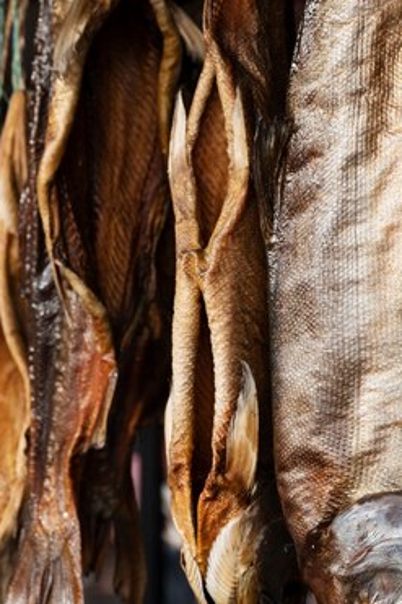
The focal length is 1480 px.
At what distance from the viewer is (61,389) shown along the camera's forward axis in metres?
2.13

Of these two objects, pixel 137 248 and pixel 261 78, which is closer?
pixel 261 78

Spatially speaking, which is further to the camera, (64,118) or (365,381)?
(64,118)

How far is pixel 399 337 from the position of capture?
166cm

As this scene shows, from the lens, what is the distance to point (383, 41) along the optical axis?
1.70 meters

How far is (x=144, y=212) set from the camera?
7.28 feet

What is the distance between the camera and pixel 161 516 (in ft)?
14.6

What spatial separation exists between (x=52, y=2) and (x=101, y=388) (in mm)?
588

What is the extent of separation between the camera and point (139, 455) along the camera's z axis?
452 cm

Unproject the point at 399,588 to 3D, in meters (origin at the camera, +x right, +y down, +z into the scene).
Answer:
(0.22, 0.31, 1.61)

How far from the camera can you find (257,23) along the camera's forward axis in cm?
188

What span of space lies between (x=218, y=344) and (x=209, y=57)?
1.22 feet

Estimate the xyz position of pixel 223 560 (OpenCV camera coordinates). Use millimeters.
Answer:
(27, 301, 1720)

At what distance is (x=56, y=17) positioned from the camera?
86.7 inches

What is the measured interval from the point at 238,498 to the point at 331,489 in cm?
13

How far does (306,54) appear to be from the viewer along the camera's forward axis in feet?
5.74

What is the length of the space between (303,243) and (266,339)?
13 cm

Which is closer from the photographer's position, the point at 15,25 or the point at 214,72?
the point at 214,72

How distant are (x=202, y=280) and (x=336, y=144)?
0.24 metres

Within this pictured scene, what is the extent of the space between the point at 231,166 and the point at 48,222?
42 cm

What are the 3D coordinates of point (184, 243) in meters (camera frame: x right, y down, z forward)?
(-0.02, -0.07, 1.84)
